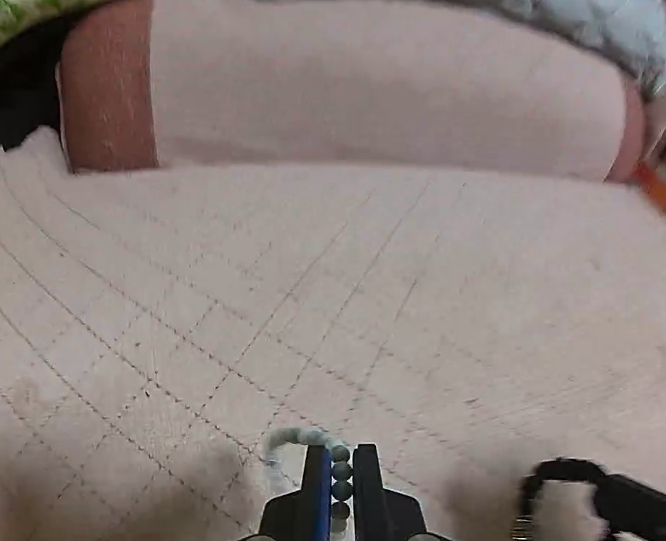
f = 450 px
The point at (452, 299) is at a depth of 31.9 cm.
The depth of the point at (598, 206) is 50.9 cm.
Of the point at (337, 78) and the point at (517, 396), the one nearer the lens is the point at (517, 396).
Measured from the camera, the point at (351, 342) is 27.1 cm away.
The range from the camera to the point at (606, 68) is 51.7 cm.
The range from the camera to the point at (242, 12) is 36.3 cm.
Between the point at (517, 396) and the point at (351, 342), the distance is 11.4 cm.
